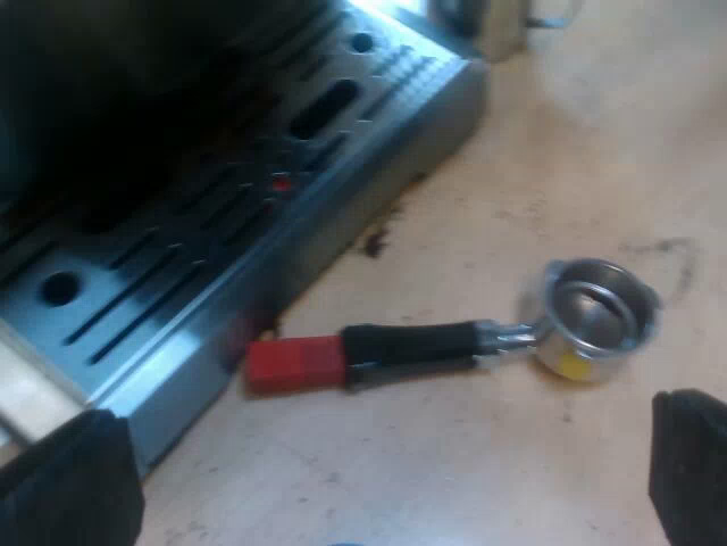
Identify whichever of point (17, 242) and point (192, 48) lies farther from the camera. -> Point (192, 48)
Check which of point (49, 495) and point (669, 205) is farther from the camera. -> Point (669, 205)
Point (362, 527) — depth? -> About 32.5cm
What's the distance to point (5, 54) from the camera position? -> About 29.8cm
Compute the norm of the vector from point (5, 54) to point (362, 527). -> About 26.4cm
